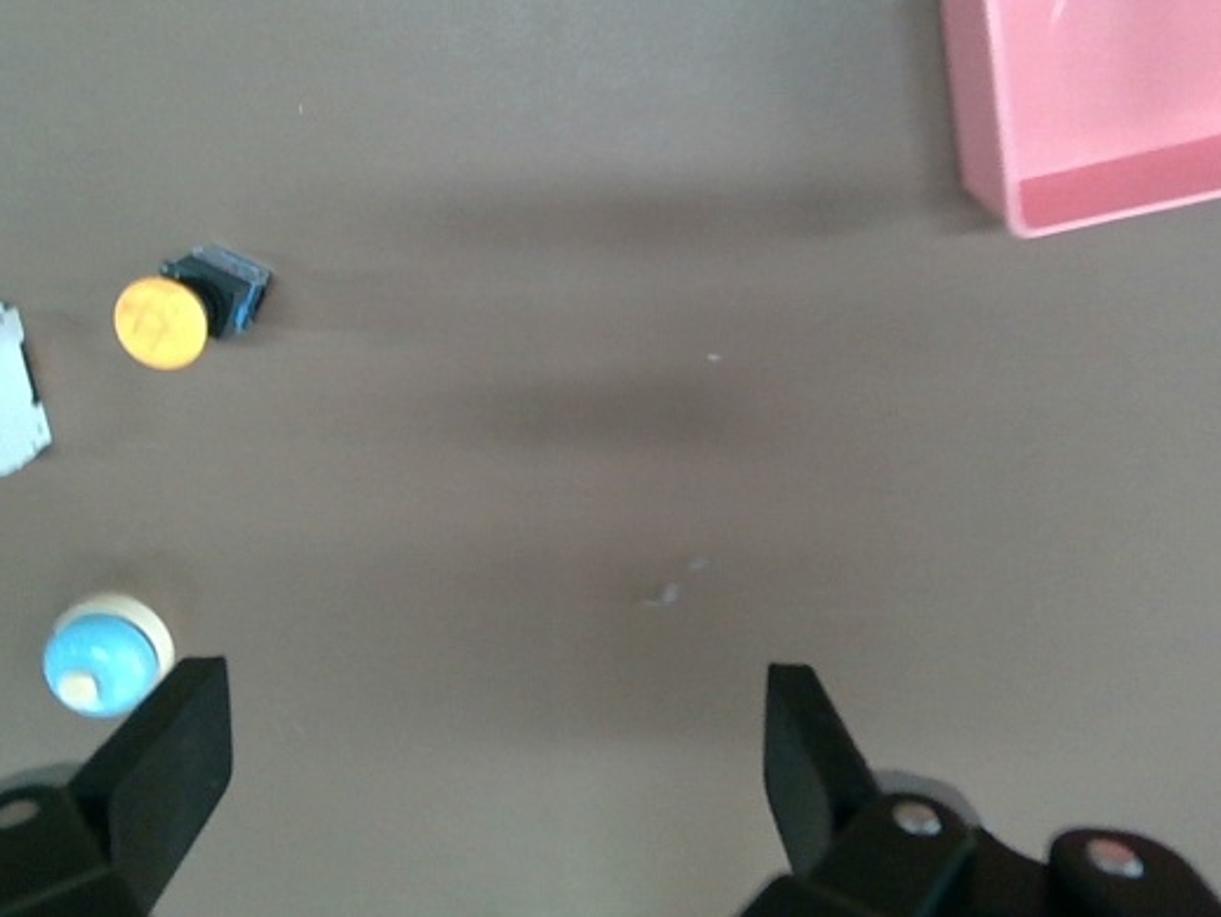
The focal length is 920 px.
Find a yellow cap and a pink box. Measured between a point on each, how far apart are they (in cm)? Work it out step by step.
Yellow cap: pixel (161, 317), depth ≈ 37.9 cm
Pink box: pixel (1134, 50), depth ≈ 39.8 cm
Gap across the image ≈ 43.6 cm
Depth gap = 39.8 - 37.9 = 1.9 cm
Distance = sqrt(gap across the image^2 + depth gap^2) = sqrt(43.6^2 + 1.9^2) = 43.6 cm
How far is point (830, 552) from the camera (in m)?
0.48
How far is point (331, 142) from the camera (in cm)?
43.1
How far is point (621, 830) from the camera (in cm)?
54.2
